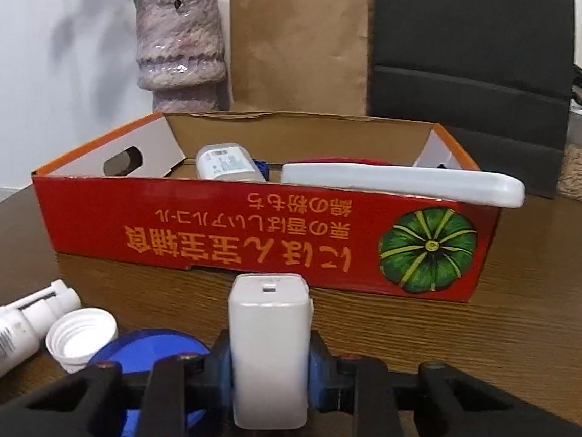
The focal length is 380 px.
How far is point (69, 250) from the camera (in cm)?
28.3
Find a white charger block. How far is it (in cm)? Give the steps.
Location: (269, 340)
Edges: (229, 352), (309, 352)
Size in the image = 309 - 229 = 80 px
Physical size ~ 2.4 cm
Depth = focal length * physical size / size in the image = 380 * 2.4 / 80 = 11.4 cm
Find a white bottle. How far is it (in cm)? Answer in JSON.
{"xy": [229, 160], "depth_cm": 25.8}
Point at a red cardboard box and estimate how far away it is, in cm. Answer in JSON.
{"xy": [269, 234], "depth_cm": 22.7}
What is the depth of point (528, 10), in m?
0.29
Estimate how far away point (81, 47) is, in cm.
62.5
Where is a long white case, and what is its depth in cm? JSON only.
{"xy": [402, 184], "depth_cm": 22.1}
